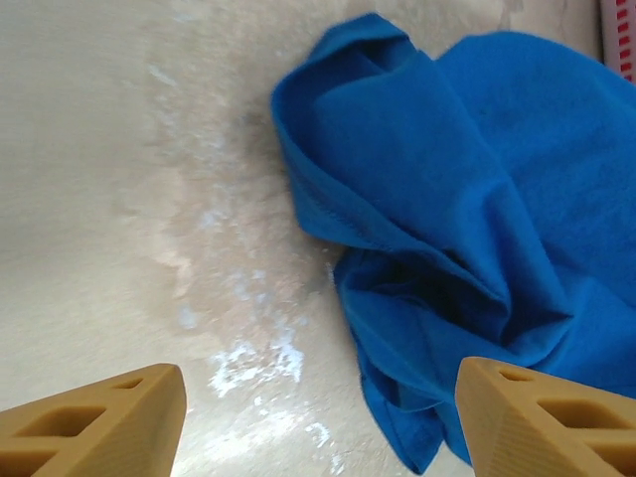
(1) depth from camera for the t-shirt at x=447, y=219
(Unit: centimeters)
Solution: ~13.0 cm
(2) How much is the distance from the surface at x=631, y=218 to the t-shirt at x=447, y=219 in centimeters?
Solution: ~8.4 cm
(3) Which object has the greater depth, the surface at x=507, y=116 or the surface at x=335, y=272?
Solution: The surface at x=335, y=272
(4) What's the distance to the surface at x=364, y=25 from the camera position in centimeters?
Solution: ~18.3 cm
